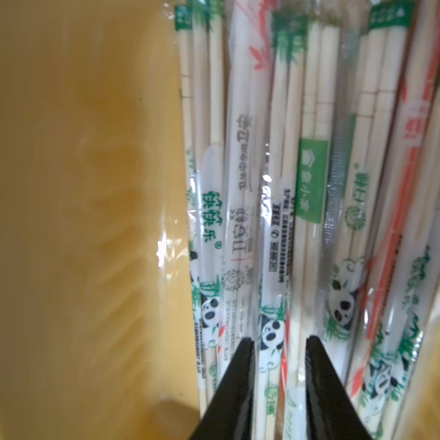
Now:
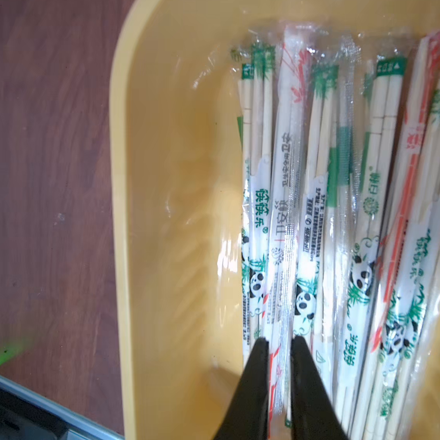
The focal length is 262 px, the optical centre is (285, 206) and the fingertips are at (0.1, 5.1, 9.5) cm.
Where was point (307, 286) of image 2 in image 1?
[275, 313]
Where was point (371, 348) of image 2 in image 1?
[350, 391]
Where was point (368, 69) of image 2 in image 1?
[353, 20]
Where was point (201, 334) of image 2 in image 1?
[142, 368]
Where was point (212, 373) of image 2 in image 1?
[161, 408]
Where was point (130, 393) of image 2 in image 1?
out of view
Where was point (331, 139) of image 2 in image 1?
[303, 123]
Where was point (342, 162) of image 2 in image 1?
[318, 157]
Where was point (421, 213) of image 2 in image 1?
[419, 227]
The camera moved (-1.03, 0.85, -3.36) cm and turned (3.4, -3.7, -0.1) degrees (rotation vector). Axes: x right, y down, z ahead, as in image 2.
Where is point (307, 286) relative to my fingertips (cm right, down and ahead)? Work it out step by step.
Match in image 1: (275, 313)
Lens distortion: small
Without the rotation = (275, 313) rotated by (-3.4, 3.7, 0.1) degrees = (292, 332)
Parallax in y = 332 - 286 = 46 px
Pixels from centre = 332 - 206 = 126 px
Depth = (focal length * move down - pixels from centre * move ahead) / parallax = (262 * 0.85 - 126 * (-3.36)) / 46 = (222.7 - (-423.36)) / 46 = 646.06 / 46 = 14.0 cm
Right of the camera: about 1.2 cm
Down from the camera: about 4.0 cm
From the fingertips = (right, down, depth) - fingertips = (1.2, 4.0, 14.0) - (0.1, 5.1, 9.5) = (1.1, -1.1, 4.5) cm
If I closed now, would that point be between the fingertips? no
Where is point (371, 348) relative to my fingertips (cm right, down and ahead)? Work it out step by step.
Match in image 1: (350, 391)
Lens distortion: small
Without the rotation = (350, 391) rotated by (-3.4, 3.7, 0.1) degrees = (371, 419)
Parallax in y = 419 - 348 = 71 px
Pixels from centre = 419 - 206 = 213 px
Depth = (focal length * move down - pixels from centre * move ahead) / parallax = (262 * 0.85 - 213 * (-3.36)) / 71 = (222.7 - (-715.68)) / 71 = 938.38 / 71 = 13.2 cm
Right of the camera: about 4.4 cm
Down from the camera: about 6.7 cm
From the fingertips = (right, down, depth) - fingertips = (4.4, 6.7, 13.2) - (0.1, 5.1, 9.5) = (4.3, 1.6, 3.7) cm
If I closed now, would that point be between the fingertips? no
